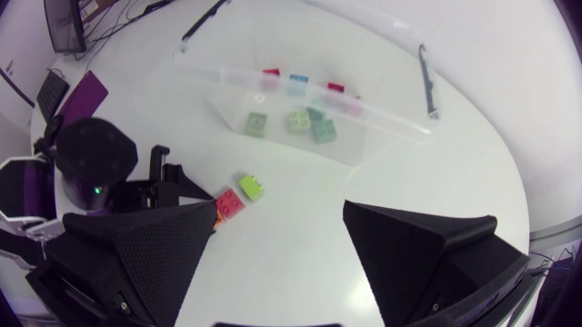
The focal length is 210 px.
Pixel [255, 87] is 16.9 cm above the work surface.
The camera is 30.7 cm above the work surface.
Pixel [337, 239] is 0.0 cm above the work surface.
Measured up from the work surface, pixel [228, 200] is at 2.0 cm.
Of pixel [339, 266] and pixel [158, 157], pixel [339, 266] is lower.
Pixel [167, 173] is 8.1 cm above the work surface.
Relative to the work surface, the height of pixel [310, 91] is 17.6 cm.
